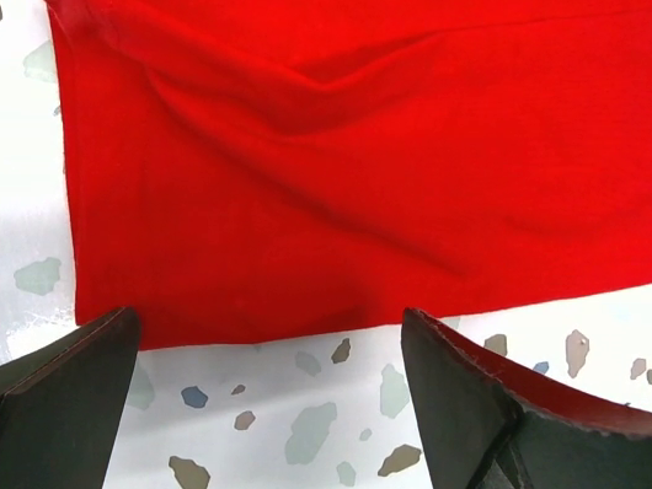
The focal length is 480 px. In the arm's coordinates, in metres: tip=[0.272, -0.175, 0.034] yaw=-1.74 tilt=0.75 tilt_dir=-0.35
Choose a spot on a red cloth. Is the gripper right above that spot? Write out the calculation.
Red cloth: at (326, 136)
Going straight down, the gripper lands at: (261, 303)
Error right in the picture ≈ 0.022 m
Error up in the picture ≈ 0.057 m
Picture right, in the arm's axes = (cos(yaw), sin(yaw)) = (cos(-1.74), sin(-1.74)) = (-0.168, -0.986)
Picture up, in the arm's axes = (-sin(yaw), cos(yaw)) = (0.986, -0.168)
Move = error right × picture right + error up × picture up = 0.022 × (-0.168, -0.986) + 0.057 × (0.986, -0.168) = (0.053, -0.031) m
New position = tip + move = (0.272, -0.175) + (0.053, -0.031) = (0.325, -0.206) m
Length of the move = √(0.053² + (-0.031)²) = 0.061 m
Lined up (within 0.02 m)? 0.061 ≥ 0.02, so no
